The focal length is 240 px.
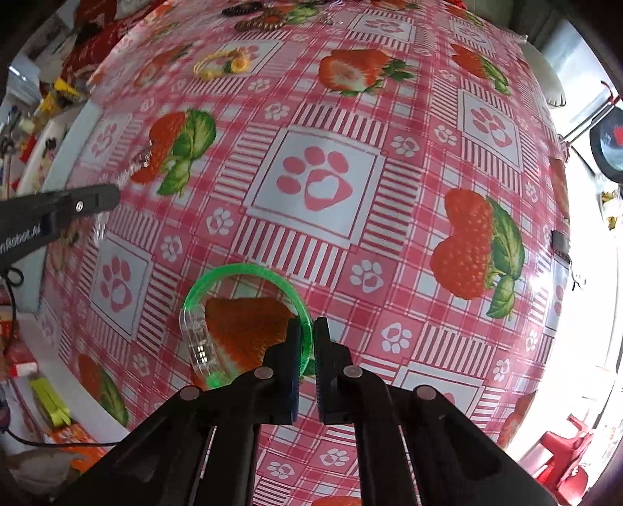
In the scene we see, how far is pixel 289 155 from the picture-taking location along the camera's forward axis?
14.6cm

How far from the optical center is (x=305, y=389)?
0.424 feet

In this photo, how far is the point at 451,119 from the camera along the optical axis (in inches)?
5.55

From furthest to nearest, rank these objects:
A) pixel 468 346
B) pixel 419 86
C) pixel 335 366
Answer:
pixel 419 86
pixel 468 346
pixel 335 366

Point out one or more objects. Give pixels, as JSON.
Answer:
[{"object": "bead chain", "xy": [140, 159]}, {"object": "green translucent bangle", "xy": [218, 284]}]

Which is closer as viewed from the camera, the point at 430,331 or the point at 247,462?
the point at 247,462

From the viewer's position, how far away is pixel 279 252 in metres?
0.139

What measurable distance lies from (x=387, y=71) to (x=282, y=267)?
0.192m

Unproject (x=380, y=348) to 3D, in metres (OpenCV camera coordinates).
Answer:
(0.044, 0.048, 0.129)

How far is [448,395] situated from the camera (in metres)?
0.122

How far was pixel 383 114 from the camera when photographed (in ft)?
0.477

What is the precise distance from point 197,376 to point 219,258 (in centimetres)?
7.9

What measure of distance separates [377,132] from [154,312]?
7.94 inches

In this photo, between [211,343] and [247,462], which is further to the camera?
[211,343]

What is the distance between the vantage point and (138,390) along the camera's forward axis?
138 mm

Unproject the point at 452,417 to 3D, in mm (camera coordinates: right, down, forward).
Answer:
(42, 43, 48)

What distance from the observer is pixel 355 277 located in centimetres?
13.5

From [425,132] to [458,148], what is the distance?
1.17 inches
